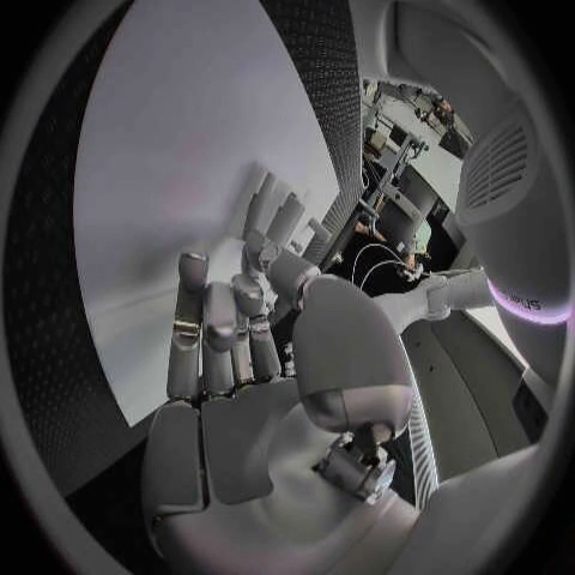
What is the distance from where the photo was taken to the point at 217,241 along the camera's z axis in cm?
13.1

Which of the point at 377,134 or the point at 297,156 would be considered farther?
the point at 377,134

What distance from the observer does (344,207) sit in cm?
48.8

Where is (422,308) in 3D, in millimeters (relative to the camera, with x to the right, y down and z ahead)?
(421, 54, 376)

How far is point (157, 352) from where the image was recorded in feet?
0.435

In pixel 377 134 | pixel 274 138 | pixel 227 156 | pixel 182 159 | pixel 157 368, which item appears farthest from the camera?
pixel 377 134

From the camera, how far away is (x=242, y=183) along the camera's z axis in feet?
0.377

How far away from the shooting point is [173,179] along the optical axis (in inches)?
2.74

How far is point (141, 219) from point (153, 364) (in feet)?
0.452

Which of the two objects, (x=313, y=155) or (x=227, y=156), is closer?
(x=227, y=156)

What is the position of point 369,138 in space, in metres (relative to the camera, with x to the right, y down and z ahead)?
(0.759, -1.037, 1.061)

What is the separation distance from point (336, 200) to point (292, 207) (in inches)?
10.58

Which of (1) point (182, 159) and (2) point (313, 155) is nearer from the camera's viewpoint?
(1) point (182, 159)

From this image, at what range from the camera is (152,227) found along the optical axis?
0.074 m

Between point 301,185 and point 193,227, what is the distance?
13.9cm

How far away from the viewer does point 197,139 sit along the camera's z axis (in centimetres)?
6.7

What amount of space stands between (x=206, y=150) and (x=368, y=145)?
1.562m

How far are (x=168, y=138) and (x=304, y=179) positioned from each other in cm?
16.2

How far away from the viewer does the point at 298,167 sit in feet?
0.522

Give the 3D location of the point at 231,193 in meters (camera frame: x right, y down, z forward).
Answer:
(-0.039, -0.057, 0.112)

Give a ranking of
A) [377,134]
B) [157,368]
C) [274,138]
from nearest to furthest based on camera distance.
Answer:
[274,138] → [157,368] → [377,134]

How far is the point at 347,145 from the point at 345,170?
2.67 inches

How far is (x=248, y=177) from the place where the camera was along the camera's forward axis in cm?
11.6
